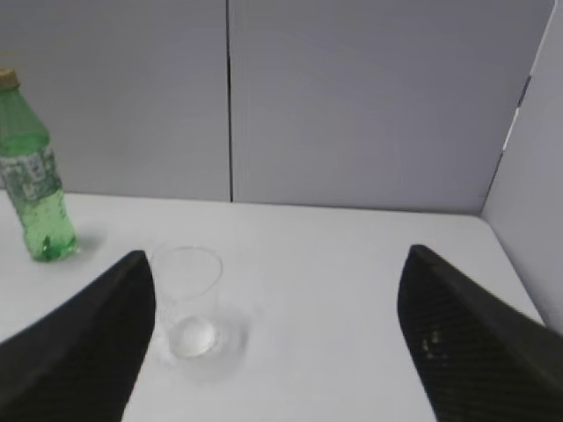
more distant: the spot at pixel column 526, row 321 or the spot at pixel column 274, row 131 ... the spot at pixel column 274, row 131
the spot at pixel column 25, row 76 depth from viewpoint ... 60.3 cm
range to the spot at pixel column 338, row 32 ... 54.8 cm
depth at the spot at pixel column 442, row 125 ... 60.6 cm
